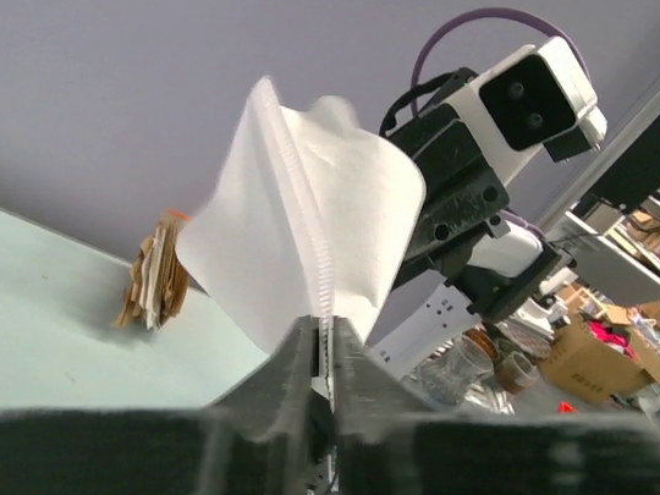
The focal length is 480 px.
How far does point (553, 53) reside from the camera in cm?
23.4

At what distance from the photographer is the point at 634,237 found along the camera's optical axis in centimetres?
405.8

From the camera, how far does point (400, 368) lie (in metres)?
0.619

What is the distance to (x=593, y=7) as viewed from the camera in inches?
27.76

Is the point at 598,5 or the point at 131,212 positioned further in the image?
the point at 131,212

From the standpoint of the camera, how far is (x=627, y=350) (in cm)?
323.3

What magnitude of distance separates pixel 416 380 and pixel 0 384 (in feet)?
2.420

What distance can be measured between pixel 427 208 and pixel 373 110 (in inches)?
21.94

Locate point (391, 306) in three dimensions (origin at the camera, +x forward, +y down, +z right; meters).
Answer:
(0.975, 0.121, 0.126)

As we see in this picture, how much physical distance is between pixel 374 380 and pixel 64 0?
31.14 inches

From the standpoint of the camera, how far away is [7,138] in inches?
30.49

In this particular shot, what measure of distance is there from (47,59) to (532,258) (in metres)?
0.737

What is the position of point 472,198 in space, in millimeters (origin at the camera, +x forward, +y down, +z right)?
(250, -25, 74)

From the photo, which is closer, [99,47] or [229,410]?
[229,410]

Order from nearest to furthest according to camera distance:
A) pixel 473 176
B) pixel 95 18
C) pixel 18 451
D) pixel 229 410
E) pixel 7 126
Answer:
pixel 18 451, pixel 229 410, pixel 473 176, pixel 95 18, pixel 7 126

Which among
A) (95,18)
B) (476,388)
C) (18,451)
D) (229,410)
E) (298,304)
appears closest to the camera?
(18,451)

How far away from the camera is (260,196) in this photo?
0.173 m

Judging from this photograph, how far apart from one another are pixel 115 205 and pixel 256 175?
2.471 feet

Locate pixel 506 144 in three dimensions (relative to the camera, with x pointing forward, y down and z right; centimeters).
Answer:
(25.6, -5.4, 9.4)

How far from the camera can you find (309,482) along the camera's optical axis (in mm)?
656

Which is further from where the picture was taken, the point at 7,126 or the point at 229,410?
the point at 7,126

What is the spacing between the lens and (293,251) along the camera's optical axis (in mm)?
161

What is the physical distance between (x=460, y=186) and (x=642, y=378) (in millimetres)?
3717
